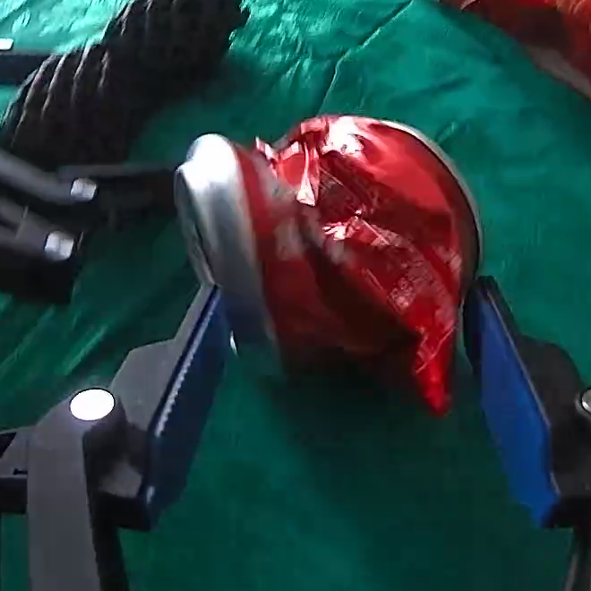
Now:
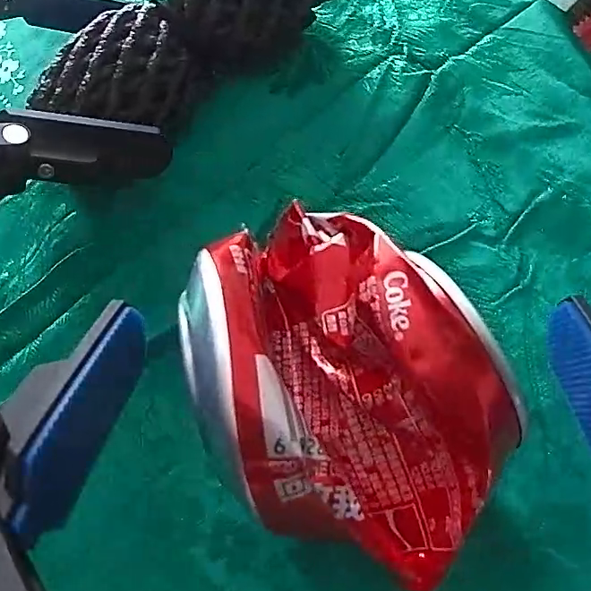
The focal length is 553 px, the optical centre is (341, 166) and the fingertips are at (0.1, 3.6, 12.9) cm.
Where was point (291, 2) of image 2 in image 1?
[210, 29]
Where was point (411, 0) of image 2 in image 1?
[309, 17]
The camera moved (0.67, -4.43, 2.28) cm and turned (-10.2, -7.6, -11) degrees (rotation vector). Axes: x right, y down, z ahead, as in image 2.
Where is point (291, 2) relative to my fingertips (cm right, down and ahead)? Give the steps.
Match in image 1: (210, 29)
Lens distortion: small
With the camera's turn undone = (210, 29) rotated by (10.2, 7.6, 11) degrees = (319, -94)
Disparity in y = -94 - 2 = -96 px
Pixels from centre = -94 - 166 = -260 px
Depth = (focal length × move down - pixels from centre × move ahead) / disparity = (553 × (-4.43) - (-260) × 2.28) / (-96) = (-2449.79 - (-592.8)) / (-96) = -1856.99 / (-96) = 19.3 cm
Right of the camera ≈ -1.8 cm
Down from the camera ≈ -6.0 cm
Offset = (right, down, depth) - fingertips = (-1.8, -6.0, 19.3) - (0.1, 3.6, 12.9) = (-1.9, -9.6, 6.4) cm
Between the fingers? no
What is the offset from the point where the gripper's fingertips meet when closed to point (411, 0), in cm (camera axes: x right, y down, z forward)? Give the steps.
Match in image 1: (309, 17)
Lens distortion: small
With the camera's turn undone = (309, 17) rotated by (10.2, 7.6, 11) degrees = (424, -92)
Disparity in y = -92 - 0 = -92 px
Pixels from centre = -92 - 166 = -258 px
Depth = (focal length × move down - pixels from centre × move ahead) / disparity = (553 × (-4.43) - (-258) × 2.28) / (-92) = (-2449.79 - (-588.24)) / (-92) = -1861.55 / (-92) = 20.2 cm
Right of the camera ≈ 2.6 cm
Down from the camera ≈ -6.3 cm
Offset = (right, down, depth) - fingertips = (2.6, -6.3, 20.2) - (0.1, 3.6, 12.9) = (2.5, -9.9, 7.3) cm
Between the fingers? no
